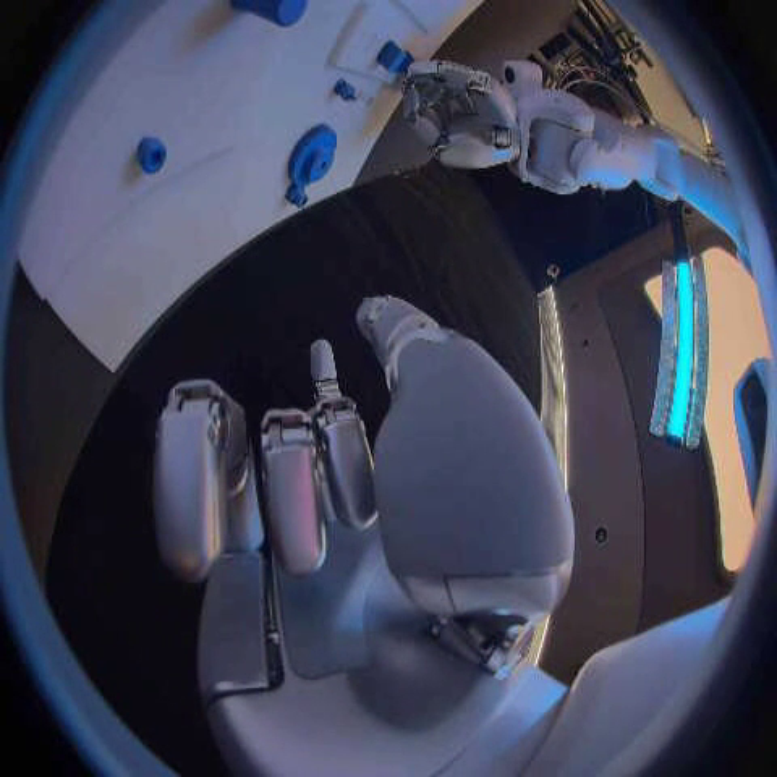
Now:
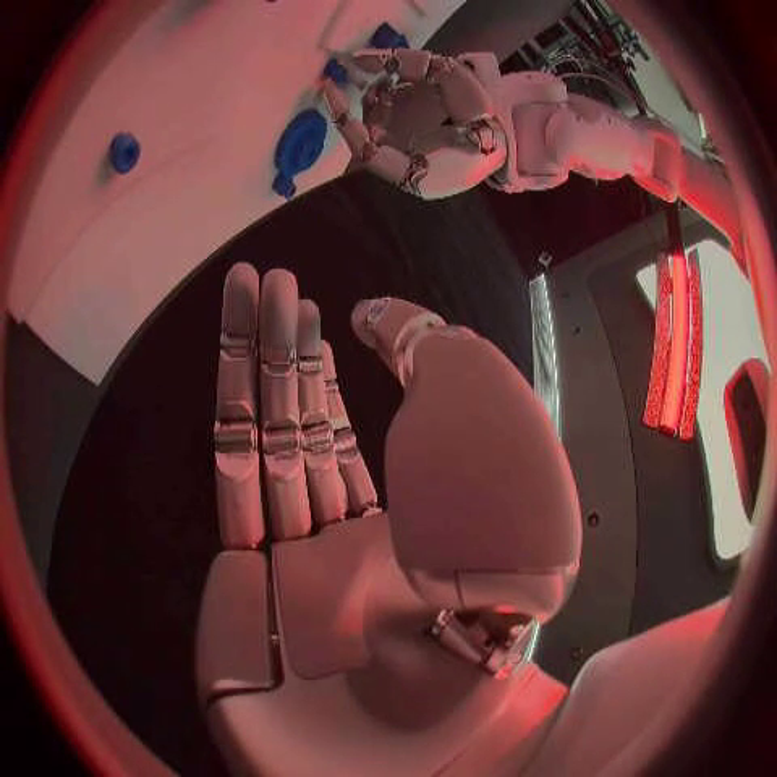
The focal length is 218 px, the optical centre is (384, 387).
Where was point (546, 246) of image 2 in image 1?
[554, 259]
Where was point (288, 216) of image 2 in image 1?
[301, 225]
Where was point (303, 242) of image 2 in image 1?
[314, 251]
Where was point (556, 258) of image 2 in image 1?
[564, 270]
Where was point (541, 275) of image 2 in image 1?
[549, 288]
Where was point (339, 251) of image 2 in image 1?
[349, 261]
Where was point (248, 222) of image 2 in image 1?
[261, 230]
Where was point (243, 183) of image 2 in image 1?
[257, 192]
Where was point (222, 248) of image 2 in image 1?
[236, 254]
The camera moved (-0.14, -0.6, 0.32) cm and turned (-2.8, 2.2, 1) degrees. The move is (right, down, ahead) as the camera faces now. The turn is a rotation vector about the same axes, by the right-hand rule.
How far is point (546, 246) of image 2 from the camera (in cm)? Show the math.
Same point in image 1: (554, 259)
Lens distortion: too large to triangulate
Depth ≈ 191.1 cm
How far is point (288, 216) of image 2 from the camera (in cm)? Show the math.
Same point in image 1: (301, 225)
Lens distortion: too large to triangulate
Depth ≈ 22.6 cm
